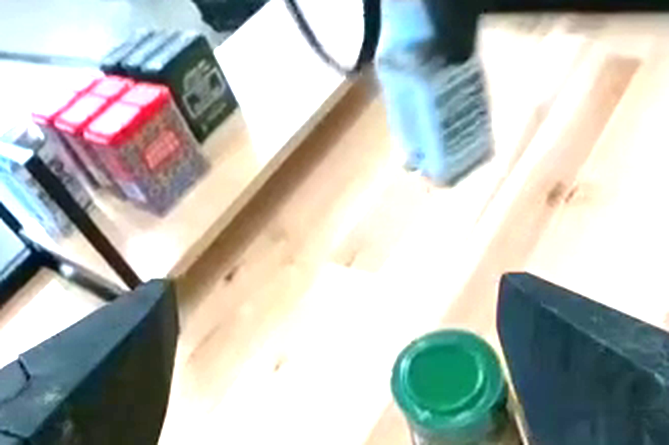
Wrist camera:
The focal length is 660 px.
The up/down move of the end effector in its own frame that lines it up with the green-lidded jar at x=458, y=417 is 108 mm down.
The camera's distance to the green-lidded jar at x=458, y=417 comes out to 245 mm.
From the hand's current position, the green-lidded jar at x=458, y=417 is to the right.
